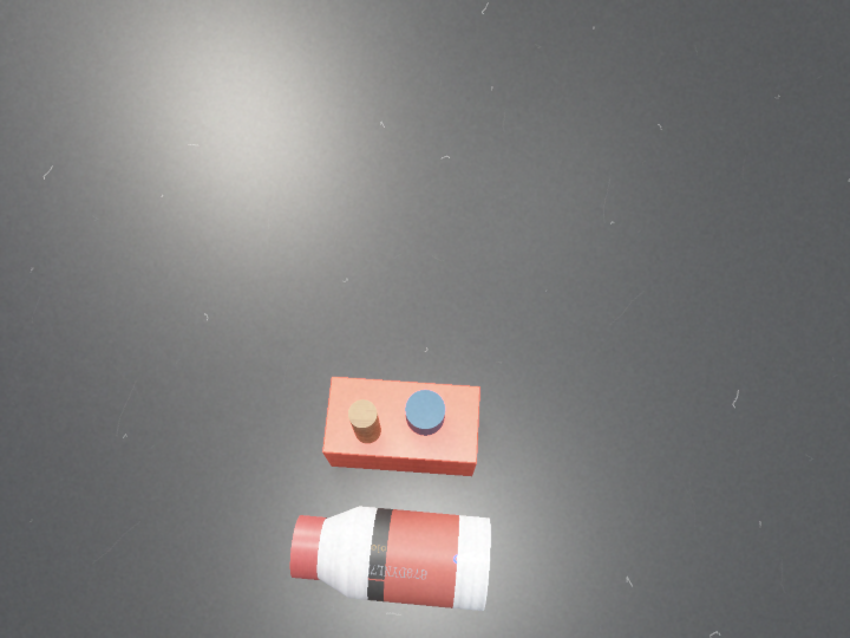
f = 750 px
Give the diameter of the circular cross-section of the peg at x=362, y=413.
Approximately 0.5 in
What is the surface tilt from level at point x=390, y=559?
Approximately 9 degrees
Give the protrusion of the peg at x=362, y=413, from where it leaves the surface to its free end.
Approximately 1.4 in
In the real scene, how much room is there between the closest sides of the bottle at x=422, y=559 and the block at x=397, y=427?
Approximately 0.9 in
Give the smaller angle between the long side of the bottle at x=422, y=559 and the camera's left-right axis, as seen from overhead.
Approximately 5 degrees
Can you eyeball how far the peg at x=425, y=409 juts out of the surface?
Approximately 0.6 in
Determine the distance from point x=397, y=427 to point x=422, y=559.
Approximately 2.6 in
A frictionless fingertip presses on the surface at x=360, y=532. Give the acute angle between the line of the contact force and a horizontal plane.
Approximately 69 degrees
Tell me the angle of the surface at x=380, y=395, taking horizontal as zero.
Approximately 0 degrees
